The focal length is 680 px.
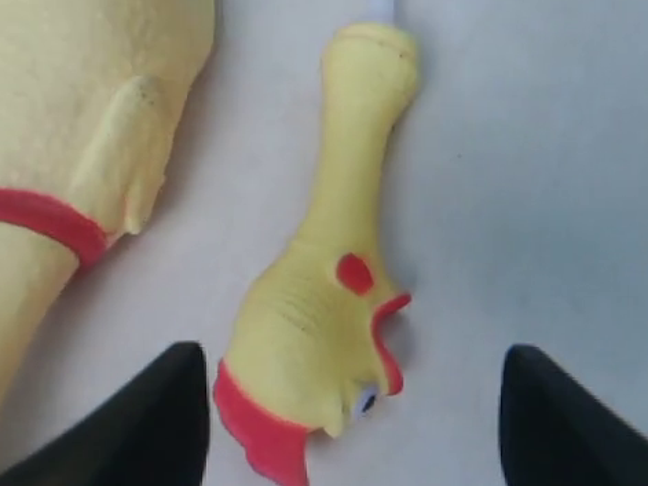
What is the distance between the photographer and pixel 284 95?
293 mm

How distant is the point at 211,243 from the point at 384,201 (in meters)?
0.070

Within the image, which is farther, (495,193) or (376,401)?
(495,193)

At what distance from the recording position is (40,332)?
9.75 inches

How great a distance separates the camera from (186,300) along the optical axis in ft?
0.830

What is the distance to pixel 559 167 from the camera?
27.8 centimetres

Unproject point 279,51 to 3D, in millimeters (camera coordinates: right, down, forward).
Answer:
(-20, -86, 303)

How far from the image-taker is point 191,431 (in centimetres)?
11.0

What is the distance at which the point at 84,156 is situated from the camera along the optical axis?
0.720ft

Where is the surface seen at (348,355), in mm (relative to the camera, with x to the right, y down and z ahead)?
(8, 36, 219)

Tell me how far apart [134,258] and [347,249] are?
0.084 m

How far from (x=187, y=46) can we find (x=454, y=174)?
0.118 meters

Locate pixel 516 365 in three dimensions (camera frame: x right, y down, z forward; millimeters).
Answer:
(31, 19, 108)

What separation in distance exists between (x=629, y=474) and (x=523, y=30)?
0.883 feet

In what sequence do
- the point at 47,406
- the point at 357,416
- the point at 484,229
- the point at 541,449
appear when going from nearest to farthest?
the point at 541,449, the point at 357,416, the point at 47,406, the point at 484,229

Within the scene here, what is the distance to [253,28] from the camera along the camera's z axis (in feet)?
1.012

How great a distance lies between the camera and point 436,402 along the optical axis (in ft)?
0.783

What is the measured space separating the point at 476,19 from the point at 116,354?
0.705 ft

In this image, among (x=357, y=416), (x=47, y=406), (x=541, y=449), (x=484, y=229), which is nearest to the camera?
(x=541, y=449)

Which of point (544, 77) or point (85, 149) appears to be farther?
point (544, 77)

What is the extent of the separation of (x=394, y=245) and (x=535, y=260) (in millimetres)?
55

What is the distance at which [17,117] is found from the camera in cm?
21.4

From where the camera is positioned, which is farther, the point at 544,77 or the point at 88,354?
the point at 544,77
